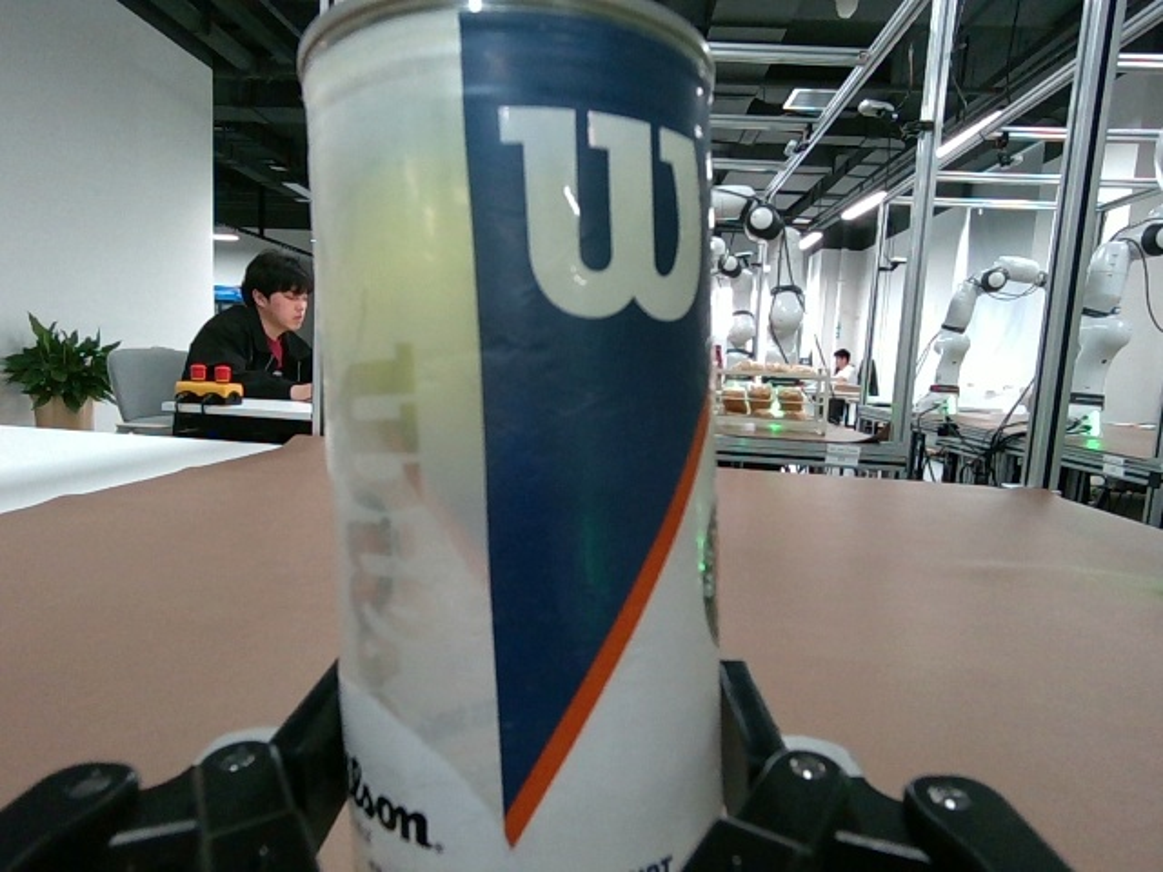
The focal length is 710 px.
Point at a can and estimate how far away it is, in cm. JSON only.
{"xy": [518, 456], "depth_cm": 10.5}
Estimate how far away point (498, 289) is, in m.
0.103
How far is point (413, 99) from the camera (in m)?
0.102
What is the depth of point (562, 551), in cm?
10.7
